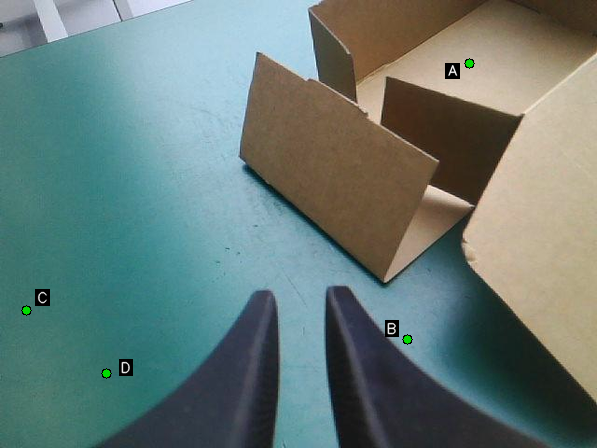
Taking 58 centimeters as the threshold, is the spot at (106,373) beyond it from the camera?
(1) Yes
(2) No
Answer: 2
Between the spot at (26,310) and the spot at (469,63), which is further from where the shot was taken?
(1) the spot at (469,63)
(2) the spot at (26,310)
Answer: 1
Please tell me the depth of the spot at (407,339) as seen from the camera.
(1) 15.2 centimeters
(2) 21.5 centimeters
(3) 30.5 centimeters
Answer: 3
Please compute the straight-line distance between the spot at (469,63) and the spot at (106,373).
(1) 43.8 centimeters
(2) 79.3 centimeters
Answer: 1
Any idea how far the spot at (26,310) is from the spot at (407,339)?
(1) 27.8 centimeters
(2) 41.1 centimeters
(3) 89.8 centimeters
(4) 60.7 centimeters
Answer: 1
